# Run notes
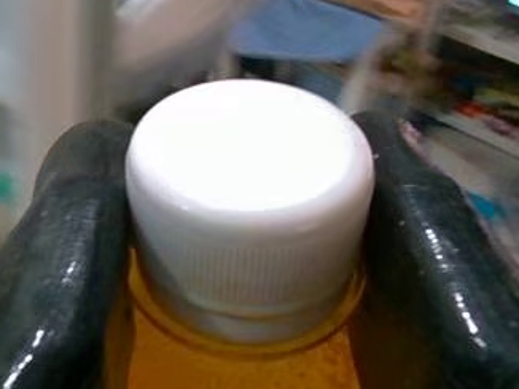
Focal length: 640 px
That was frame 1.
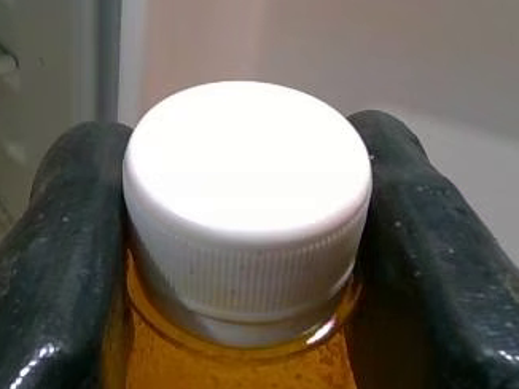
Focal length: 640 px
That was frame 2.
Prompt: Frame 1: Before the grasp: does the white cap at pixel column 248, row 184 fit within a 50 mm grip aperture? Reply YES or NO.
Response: YES

